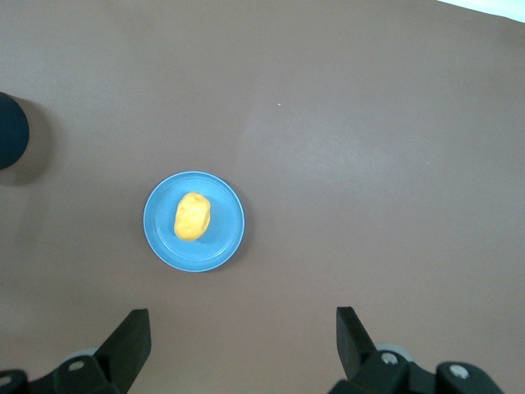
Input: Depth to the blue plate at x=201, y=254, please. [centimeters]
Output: The depth is 63.7 centimeters.
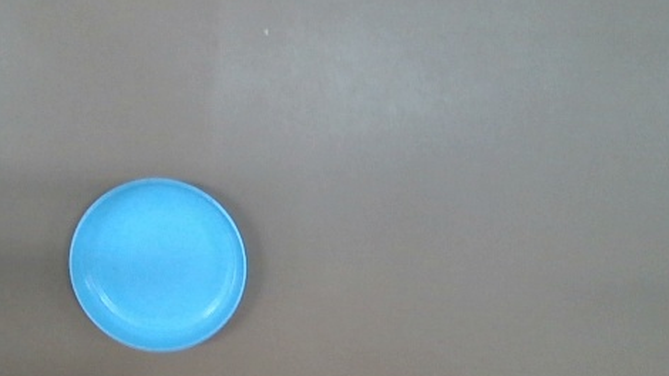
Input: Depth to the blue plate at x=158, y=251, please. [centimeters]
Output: The depth is 62.9 centimeters.
